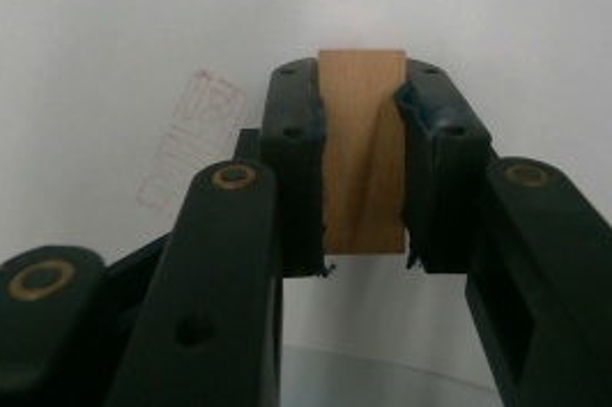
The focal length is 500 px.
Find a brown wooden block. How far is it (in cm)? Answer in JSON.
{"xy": [360, 72], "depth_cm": 9.6}
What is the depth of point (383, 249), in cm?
10.0
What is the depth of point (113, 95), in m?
0.106
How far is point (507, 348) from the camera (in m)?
0.071
